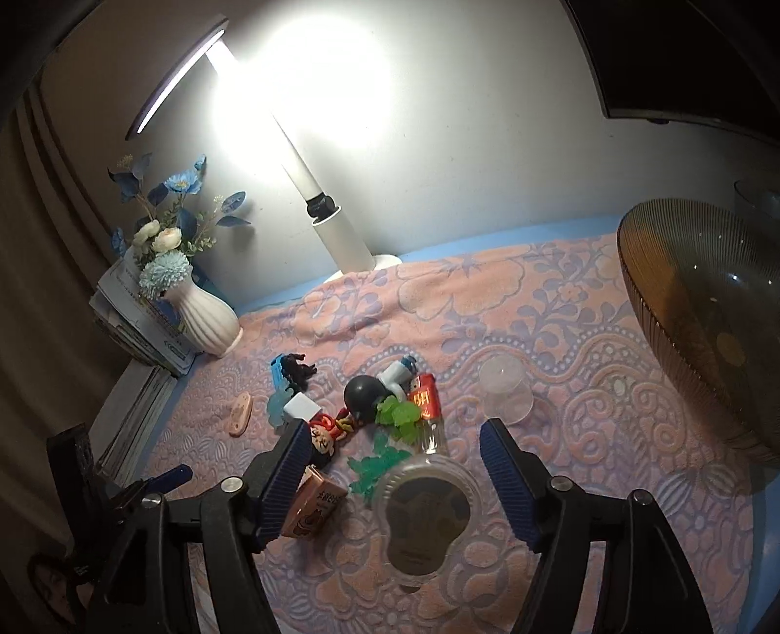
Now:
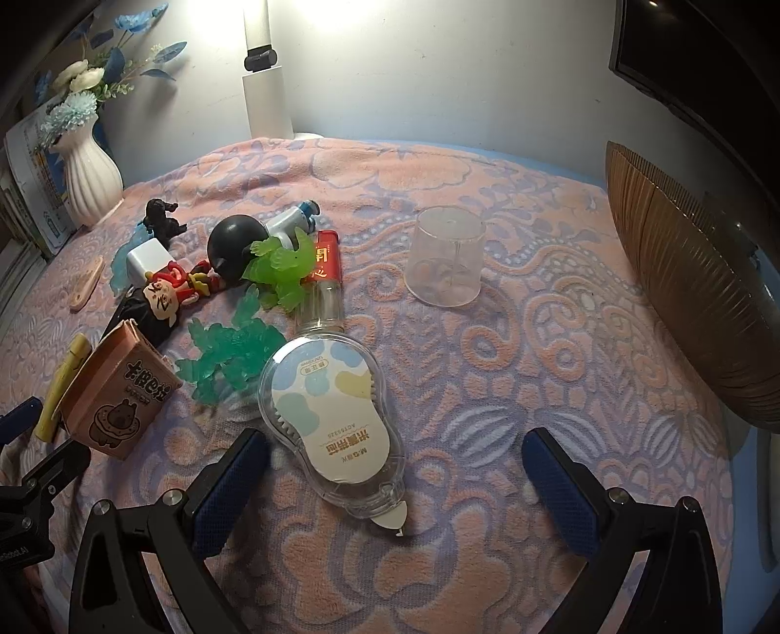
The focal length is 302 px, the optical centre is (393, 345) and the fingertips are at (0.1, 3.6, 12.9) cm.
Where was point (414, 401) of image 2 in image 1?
[489, 491]
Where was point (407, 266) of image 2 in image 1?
[482, 396]
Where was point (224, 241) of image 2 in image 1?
[357, 398]
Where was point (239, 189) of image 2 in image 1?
[349, 331]
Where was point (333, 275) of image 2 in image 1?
[434, 414]
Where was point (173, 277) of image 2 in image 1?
[325, 423]
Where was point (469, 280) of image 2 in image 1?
[525, 397]
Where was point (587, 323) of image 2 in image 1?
[615, 410]
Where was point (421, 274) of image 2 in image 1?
[492, 401]
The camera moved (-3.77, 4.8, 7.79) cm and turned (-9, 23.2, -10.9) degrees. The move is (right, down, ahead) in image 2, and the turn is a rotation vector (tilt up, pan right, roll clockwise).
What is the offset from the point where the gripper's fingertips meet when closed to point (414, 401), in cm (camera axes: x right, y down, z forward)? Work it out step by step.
In image 1: (489, 491)
Lens distortion: too large to triangulate
Depth: about 11.6 cm
Right of the camera = (x - centre x) * depth / focal length = (414 - 393) * 11.6 / 302 = 0.8 cm
Down from the camera = (y - centre y) * depth / focal length = (401 - 345) * 11.6 / 302 = 2.2 cm
From the fingertips = (right, down, depth) - fingertips = (0.8, 2.2, 11.6) - (0.1, 3.6, 12.9) = (0.7, -1.4, -1.3) cm
Would the fingertips close on that exact spot? maybe
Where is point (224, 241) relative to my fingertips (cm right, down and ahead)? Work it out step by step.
In image 1: (357, 398)
Lens distortion: too large to triangulate
Depth: about 13.6 cm
Right of the camera: about -9.0 cm
Down from the camera: about -5.6 cm
From the fingertips = (right, down, depth) - fingertips = (-9.0, -5.6, 13.6) - (0.1, 3.6, 12.9) = (-9.1, -9.2, 0.7) cm
Would the fingertips close on that exact spot? no
